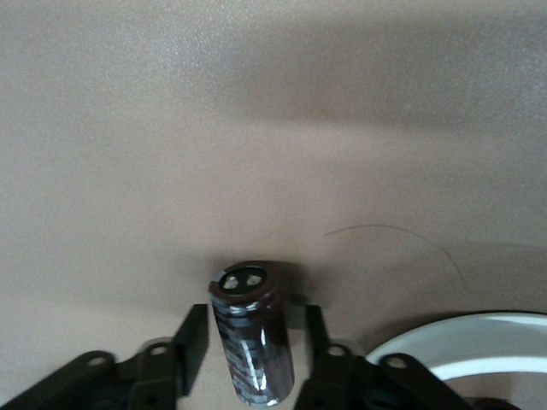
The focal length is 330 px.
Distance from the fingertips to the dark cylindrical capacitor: 2.9 cm.
